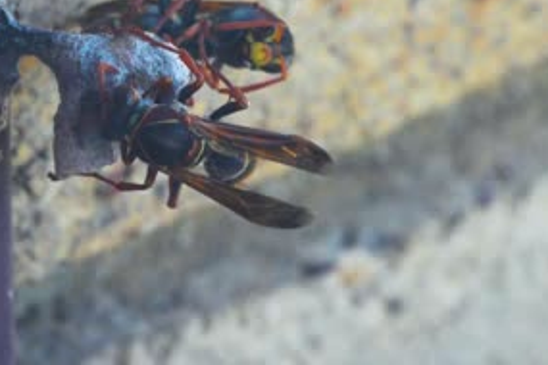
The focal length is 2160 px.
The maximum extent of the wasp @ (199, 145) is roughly 2.0 centimeters.
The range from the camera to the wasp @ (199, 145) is 18.7 centimeters.
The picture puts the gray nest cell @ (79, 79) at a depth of 18.4 centimeters.
